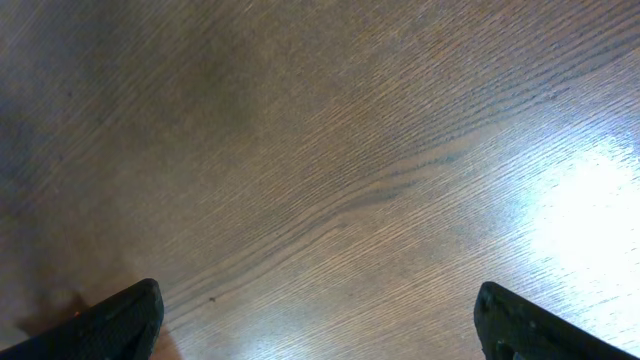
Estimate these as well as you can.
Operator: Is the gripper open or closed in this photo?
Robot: The gripper is open, with its two jaws set far apart.
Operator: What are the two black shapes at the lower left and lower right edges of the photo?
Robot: They appear to be the fingers of the gripper.
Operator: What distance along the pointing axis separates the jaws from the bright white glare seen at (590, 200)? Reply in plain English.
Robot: 12.4cm more.
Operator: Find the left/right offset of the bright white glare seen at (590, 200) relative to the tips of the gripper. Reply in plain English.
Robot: Close to 18.7cm right.
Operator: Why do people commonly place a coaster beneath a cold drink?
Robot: A coaster catches condensation and helps to protect the furniture from water marks.
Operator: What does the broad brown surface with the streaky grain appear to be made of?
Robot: Wood or wood-effect material
